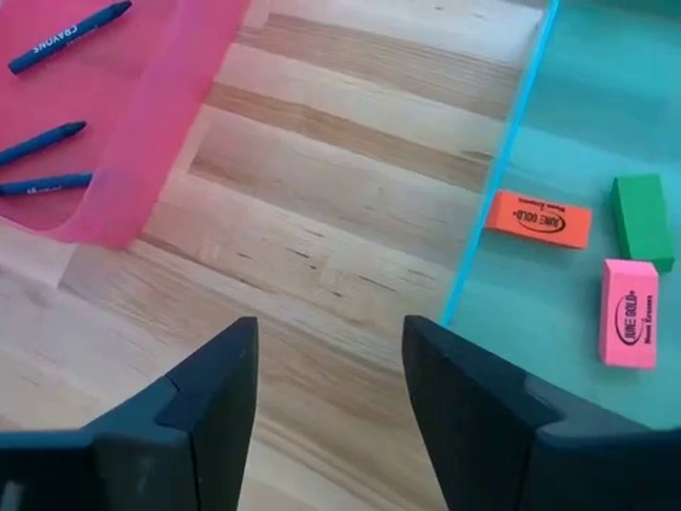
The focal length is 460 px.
Should the pink eraser at (629, 331) be moved right or left so that it lands in the horizontal middle of the photo?
left
Someone wants to drag the blue crayon at (80, 30) to the pink eraser at (629, 331). Do they drag it right or left in the picture?
right
In the image, going from the pink eraser at (629, 331) to the blue crayon at (80, 30), is the direction up or down?
up
